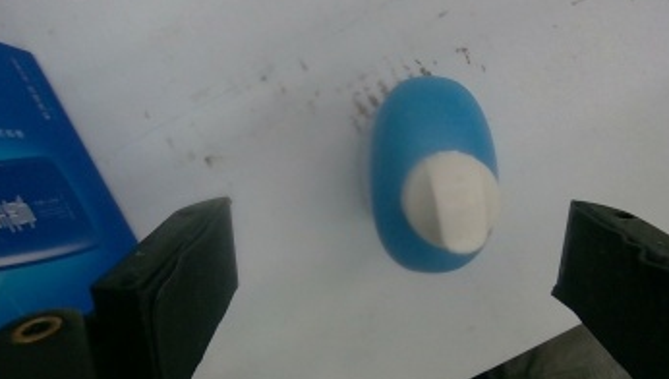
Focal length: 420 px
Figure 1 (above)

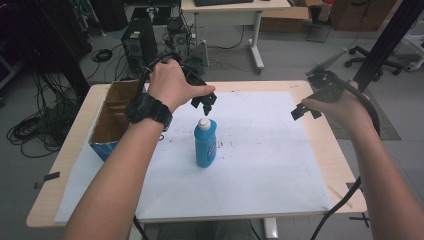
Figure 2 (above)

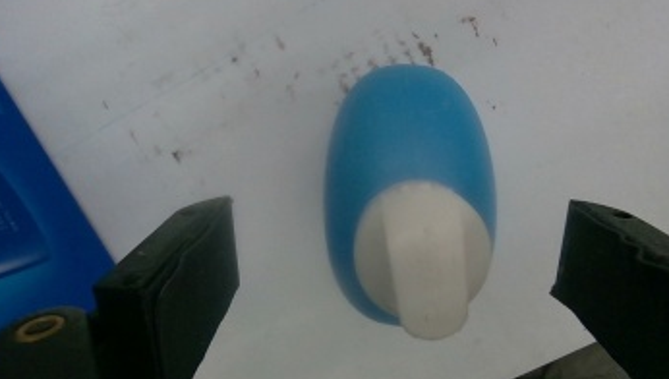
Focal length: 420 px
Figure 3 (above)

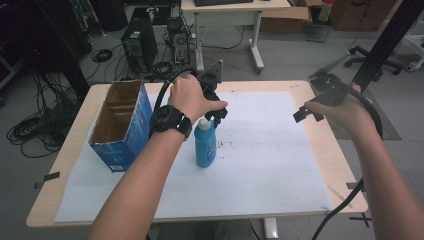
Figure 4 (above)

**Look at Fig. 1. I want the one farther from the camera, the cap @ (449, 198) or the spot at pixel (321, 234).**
the spot at pixel (321, 234)

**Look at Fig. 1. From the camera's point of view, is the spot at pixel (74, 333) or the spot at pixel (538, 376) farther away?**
the spot at pixel (538, 376)

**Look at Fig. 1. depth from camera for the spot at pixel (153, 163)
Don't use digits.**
thirty-three centimetres

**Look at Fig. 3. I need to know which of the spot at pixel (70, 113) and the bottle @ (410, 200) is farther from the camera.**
the spot at pixel (70, 113)

